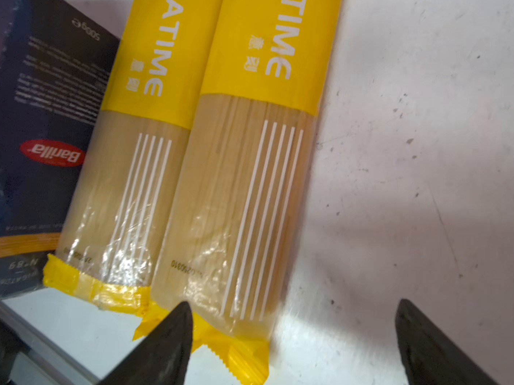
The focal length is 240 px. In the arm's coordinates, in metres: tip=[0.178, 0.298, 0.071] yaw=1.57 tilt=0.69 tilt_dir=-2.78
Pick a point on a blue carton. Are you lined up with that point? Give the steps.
Blue carton: at (33, 53)
Where the gripper would land if lowered straight down: (314, 278)
Offset right in the picture ≈ -0.164 m
Offset up in the picture ≈ 0.131 m
Picture right, in the arm's axes = (cos(yaw), sin(yaw)) = (cos(1.57), sin(1.57)) = (0.001, 1.000)
Picture up, in the arm's axes = (-sin(yaw), cos(yaw)) = (-1.000, 0.001)
Move = offset right · picture right + offset up · picture up = -0.164 · (0.001, 1.000) + 0.131 · (-1.000, 0.001) = (-0.131, -0.164) m
Target = tip + move = (0.178, 0.298) + (-0.131, -0.164) = (0.047, 0.134) m
Length of the move = √((-0.131)² + (-0.164)²) = 0.210 m
Lined up (within 0.02 m)? 0.210 ≥ 0.02, so no
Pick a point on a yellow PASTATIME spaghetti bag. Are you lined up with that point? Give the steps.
Yellow PASTATIME spaghetti bag: at (99, 268)
Where the gripper would land if lowered straight down: (314, 278)
Offset right in the picture ≈ -0.141 m
Offset up in the picture ≈ 0.003 m
Picture right, in the arm's axes = (cos(yaw), sin(yaw)) = (cos(1.57), sin(1.57)) = (0.001, 1.000)
Picture up, in the arm's axes = (-sin(yaw), cos(yaw)) = (-1.000, 0.001)
Move = offset right · picture right + offset up · picture up = -0.141 · (0.001, 1.000) + 0.003 · (-1.000, 0.001) = (-0.003, -0.141) m
Target = tip + move = (0.178, 0.298) + (-0.003, -0.141) = (0.175, 0.157) m
Length of the move = √((-0.003)² + (-0.141)²) = 0.141 m
Lined up (within 0.02 m)? 0.141 ≥ 0.02, so no
